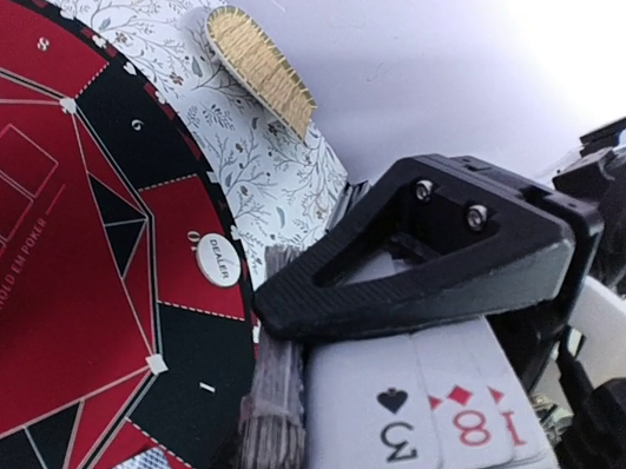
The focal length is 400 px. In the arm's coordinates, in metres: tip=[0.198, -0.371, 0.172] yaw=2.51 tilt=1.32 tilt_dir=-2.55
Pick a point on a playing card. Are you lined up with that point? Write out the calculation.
Playing card: pixel (370, 428)
Where the gripper would land if lowered vertically: (62, 450)
Offset right in the picture ≈ -0.022 m (as if seen from straight overhead; perspective puts the point's pixel right of the landing spot)
Offset up in the picture ≈ -0.006 m (as if seen from straight overhead; perspective puts the point's pixel above the landing spot)
Picture right, in the arm's axes = (cos(yaw), sin(yaw)) = (cos(2.51), sin(2.51)) = (-0.807, 0.590)
Picture up, in the arm's axes = (-sin(yaw), cos(yaw)) = (-0.590, -0.807)
Move = offset right × picture right + offset up × picture up = -0.022 × (-0.807, 0.590) + (-0.006) × (-0.590, -0.807) = (0.021, -0.008) m
New position = tip + move = (0.198, -0.371) + (0.021, -0.008) = (0.219, -0.379) m
Distance to move = √(0.021² + (-0.008)²) = 0.022 m
Lined up (within 0.02 m)? 0.022 ≥ 0.02, so no
